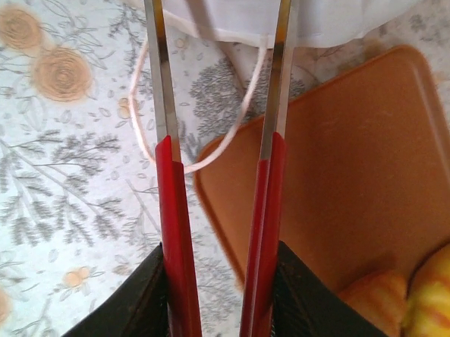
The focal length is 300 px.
**Question:** In the wrist cam, what up/down offset separates the end effector's pointing axis from the striped golden croissant located at (376, 295) in centimetres? A rough figure will do. Spell it out.
**Answer:** Seventeen centimetres down

**Question:** What's the spacing between the jaw tips and the rounded brown tray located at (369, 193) in centimetres? A rough figure will do. Spell it out.
**Answer:** Twenty-five centimetres

**Question:** Is the striped golden croissant located at (376, 295) left or right of the robot hand?
**Answer:** Right

**Question:** How far past the fingertips, in the pointing direction, is the striped golden croissant located at (376, 295) in centimetres? A rough figure will do. Spell it out.
**Answer:** Twelve centimetres

